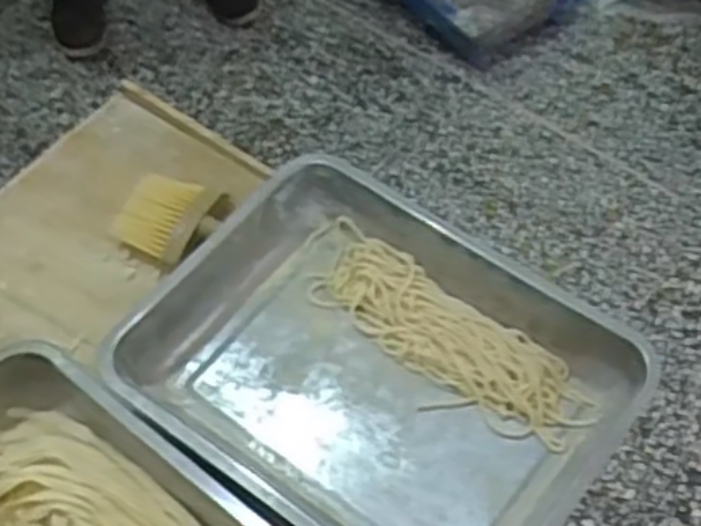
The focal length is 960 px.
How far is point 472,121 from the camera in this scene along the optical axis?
70.04 inches

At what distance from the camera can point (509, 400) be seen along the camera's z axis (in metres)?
0.793

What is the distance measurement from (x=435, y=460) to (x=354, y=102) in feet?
3.730

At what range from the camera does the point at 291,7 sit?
194.3cm

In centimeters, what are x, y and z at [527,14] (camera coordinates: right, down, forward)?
(31.8, -43.9, 172.0)

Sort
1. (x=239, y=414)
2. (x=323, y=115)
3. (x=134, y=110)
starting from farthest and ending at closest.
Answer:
(x=323, y=115) → (x=134, y=110) → (x=239, y=414)

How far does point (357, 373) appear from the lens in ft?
2.761

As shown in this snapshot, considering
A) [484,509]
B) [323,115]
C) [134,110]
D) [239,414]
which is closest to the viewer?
[484,509]

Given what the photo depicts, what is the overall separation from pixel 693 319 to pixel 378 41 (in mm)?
805

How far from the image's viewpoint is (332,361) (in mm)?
851

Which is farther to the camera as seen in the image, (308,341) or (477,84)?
(477,84)

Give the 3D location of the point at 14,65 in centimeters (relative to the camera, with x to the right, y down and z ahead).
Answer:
(-62.2, -36.4, 191.1)

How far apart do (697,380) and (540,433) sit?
77.5 cm

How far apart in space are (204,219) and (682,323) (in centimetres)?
90.5

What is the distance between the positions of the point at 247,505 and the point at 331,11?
1393 millimetres

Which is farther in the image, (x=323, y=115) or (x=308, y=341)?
(x=323, y=115)

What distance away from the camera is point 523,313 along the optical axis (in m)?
0.815

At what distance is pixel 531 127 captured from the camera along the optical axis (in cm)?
176.3

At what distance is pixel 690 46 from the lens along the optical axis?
1821 mm

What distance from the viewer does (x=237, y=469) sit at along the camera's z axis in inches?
29.24

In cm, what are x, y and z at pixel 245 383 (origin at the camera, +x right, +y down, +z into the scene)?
(-8.9, 10.5, 83.9)

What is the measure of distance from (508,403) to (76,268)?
0.421 metres
